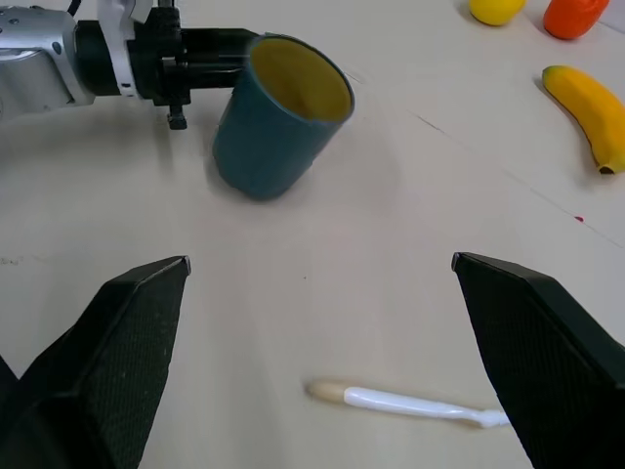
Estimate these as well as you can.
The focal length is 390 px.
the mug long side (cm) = 12
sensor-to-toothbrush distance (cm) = 26
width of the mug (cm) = 7
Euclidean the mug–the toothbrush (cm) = 21
